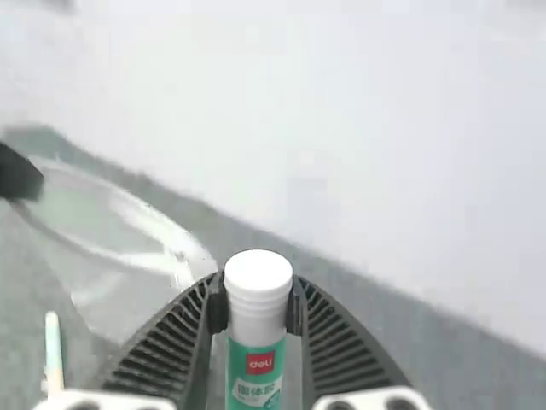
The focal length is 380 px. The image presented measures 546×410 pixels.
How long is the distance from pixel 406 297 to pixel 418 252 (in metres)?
0.07

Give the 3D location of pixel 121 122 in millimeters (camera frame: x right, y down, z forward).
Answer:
(-262, -136, 635)

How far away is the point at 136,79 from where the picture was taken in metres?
0.57

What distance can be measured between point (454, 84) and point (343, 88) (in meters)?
0.12

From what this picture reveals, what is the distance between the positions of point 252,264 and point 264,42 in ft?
1.33

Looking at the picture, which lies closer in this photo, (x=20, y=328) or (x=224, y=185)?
(x=20, y=328)

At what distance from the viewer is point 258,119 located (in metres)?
0.52

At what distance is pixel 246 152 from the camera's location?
21.82 inches

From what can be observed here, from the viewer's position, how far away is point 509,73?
36.6 cm

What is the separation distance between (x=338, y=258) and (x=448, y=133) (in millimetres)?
238

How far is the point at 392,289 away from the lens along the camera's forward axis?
542 millimetres

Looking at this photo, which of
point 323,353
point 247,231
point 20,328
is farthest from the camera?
point 247,231

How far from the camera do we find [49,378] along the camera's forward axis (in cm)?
34.5

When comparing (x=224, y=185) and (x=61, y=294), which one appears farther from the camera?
(x=224, y=185)

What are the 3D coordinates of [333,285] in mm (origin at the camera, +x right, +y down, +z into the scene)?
(73, 110, 528)

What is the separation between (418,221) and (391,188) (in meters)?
0.05

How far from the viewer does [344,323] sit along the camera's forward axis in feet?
0.33

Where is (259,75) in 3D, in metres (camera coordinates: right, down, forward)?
(-0.026, -0.165, 0.490)

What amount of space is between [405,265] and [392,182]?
124 mm

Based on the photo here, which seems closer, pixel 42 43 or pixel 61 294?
pixel 61 294

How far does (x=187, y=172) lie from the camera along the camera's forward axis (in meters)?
0.63

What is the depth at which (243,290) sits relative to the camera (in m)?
0.12

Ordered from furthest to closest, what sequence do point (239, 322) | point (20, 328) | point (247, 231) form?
point (247, 231) > point (20, 328) > point (239, 322)
